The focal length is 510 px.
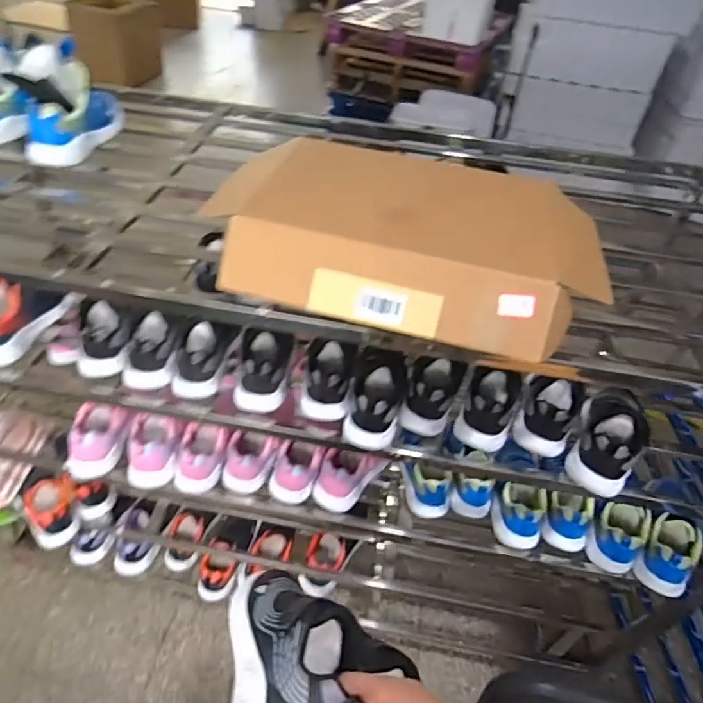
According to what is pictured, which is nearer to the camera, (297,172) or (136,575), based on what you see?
(297,172)

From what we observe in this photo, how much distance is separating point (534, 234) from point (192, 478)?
66.7cm

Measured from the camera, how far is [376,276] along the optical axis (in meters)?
0.552

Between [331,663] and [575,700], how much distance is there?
43.3cm

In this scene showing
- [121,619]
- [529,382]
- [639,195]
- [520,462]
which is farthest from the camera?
[121,619]

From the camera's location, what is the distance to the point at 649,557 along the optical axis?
2.805ft

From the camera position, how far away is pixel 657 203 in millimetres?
1098

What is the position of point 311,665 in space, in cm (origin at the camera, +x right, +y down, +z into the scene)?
(-3.3, 24.8, 42.1)

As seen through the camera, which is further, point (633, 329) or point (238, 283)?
point (633, 329)

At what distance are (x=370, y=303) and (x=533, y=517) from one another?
1.635ft

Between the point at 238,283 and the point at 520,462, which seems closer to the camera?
the point at 238,283

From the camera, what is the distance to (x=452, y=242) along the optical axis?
0.675 meters

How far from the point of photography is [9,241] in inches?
42.56

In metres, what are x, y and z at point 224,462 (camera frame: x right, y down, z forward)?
(-0.223, 0.191, 0.890)

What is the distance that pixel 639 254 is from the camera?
1185mm

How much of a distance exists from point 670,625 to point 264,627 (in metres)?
1.214

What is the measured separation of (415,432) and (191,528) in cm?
70.6

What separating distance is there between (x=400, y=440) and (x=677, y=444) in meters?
0.769

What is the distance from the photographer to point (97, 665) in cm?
117.1

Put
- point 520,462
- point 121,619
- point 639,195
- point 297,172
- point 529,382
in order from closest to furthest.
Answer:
point 297,172
point 529,382
point 520,462
point 639,195
point 121,619

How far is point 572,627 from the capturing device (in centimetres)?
119.4

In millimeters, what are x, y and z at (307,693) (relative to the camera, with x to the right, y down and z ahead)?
(-32, 241, 377)

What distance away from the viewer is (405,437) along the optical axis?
74.1 centimetres
